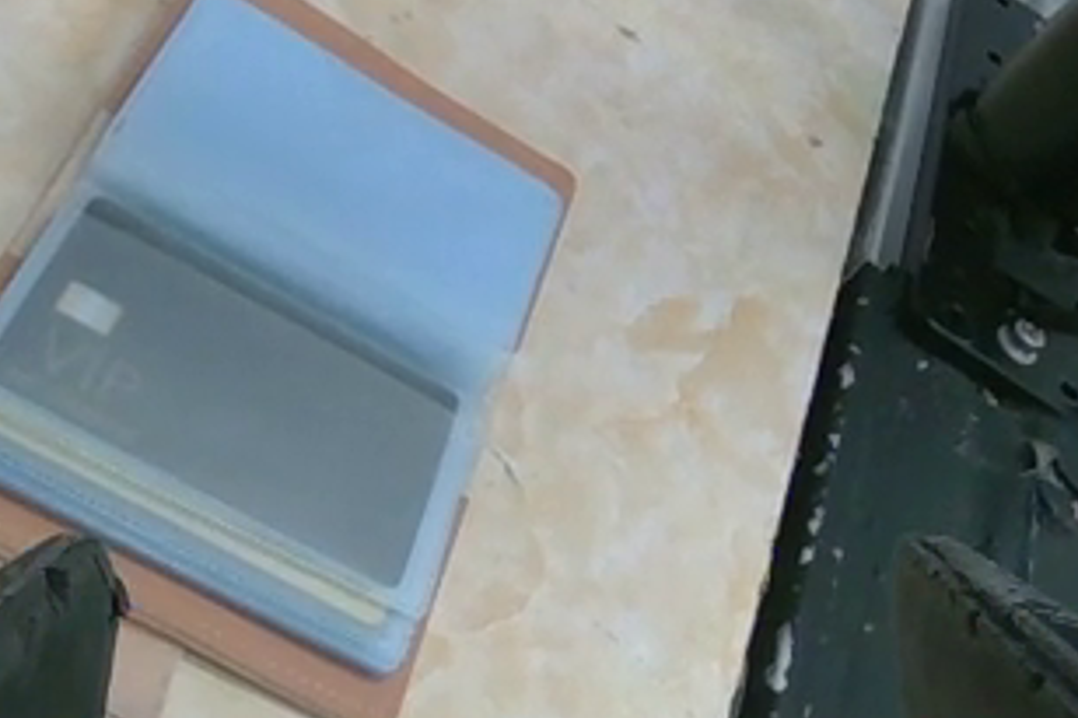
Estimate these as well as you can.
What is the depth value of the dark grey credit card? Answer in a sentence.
Looking through the camera, the dark grey credit card is about 287 millimeters away.

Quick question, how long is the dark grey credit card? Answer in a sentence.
Taking its longest dimension, the dark grey credit card measures about 85 millimeters.

